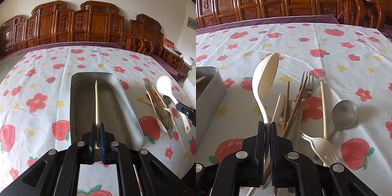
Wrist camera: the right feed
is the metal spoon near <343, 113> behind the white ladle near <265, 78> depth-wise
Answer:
yep
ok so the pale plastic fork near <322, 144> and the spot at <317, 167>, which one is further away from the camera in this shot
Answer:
Farther: the pale plastic fork near <322, 144>
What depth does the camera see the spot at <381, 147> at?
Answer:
Somewhere near 18.6cm.
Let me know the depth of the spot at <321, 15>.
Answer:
Estimated at 104.8cm.
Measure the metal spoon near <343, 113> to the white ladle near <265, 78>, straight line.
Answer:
About 13.5cm, straight-line.
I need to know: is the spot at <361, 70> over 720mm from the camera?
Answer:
nope
